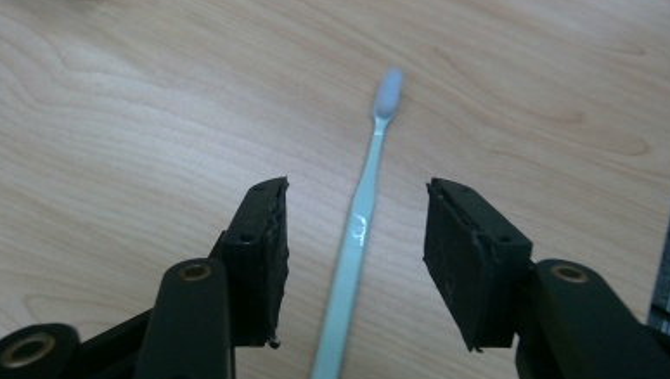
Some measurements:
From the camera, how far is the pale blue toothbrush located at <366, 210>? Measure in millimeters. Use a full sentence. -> The range from the camera to the pale blue toothbrush located at <366, 210> is 204 millimeters.
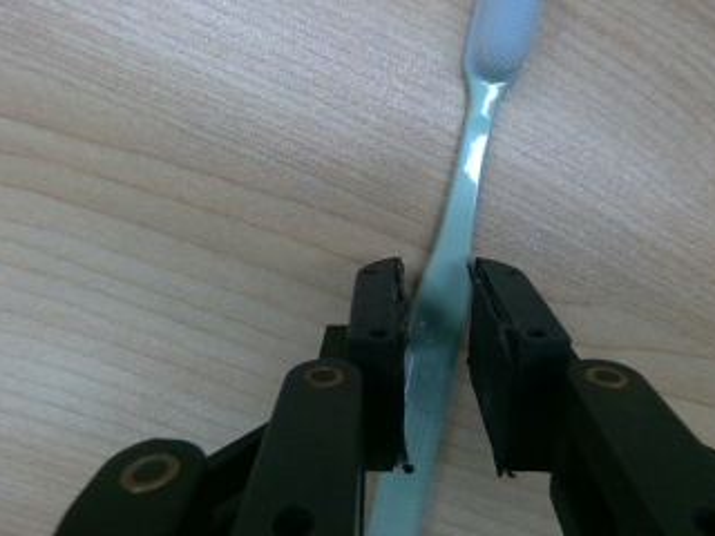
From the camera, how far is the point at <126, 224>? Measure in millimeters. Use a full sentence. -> The range from the camera to the point at <126, 224> is 117 millimeters.
